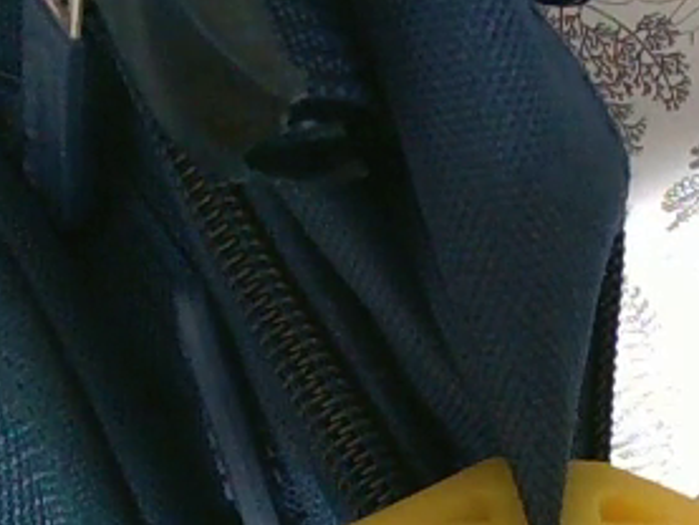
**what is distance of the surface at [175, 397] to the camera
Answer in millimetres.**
About 147 mm from the camera.

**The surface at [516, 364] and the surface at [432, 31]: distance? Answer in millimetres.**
About 31 mm, straight-line.

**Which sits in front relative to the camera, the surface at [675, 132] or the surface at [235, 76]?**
The surface at [235, 76] is the nearer one.

